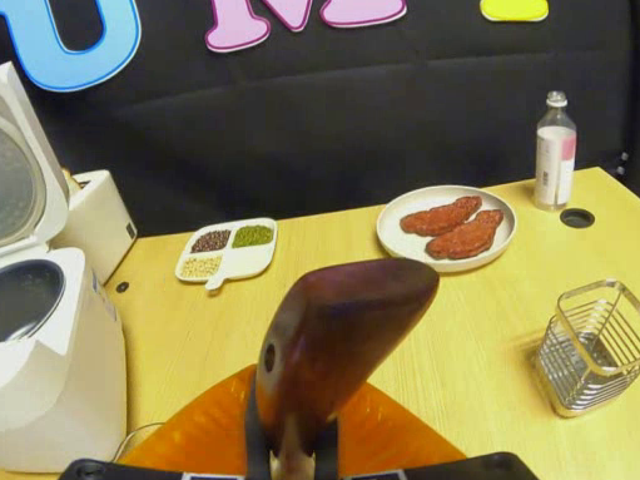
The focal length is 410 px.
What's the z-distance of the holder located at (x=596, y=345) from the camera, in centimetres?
In this image, the depth of the holder located at (x=596, y=345) is roughly 32.0 centimetres.
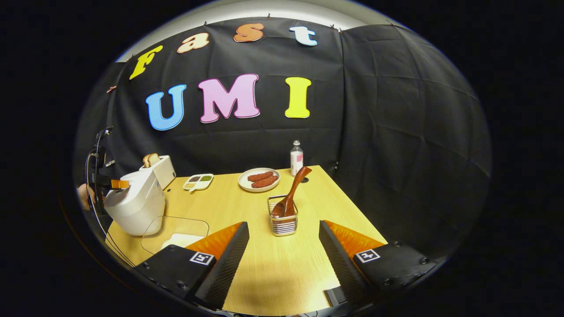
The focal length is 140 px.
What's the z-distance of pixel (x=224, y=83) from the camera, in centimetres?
In this image, the depth of pixel (x=224, y=83) is roughly 65.3 centimetres.
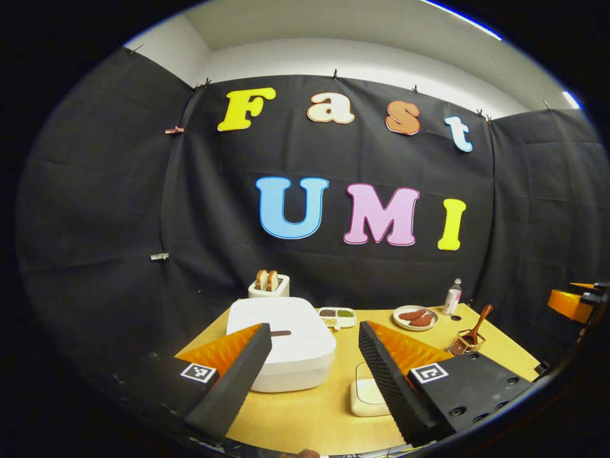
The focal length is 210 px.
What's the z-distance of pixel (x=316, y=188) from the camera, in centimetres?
In this image, the depth of pixel (x=316, y=188) is roughly 92.5 centimetres.
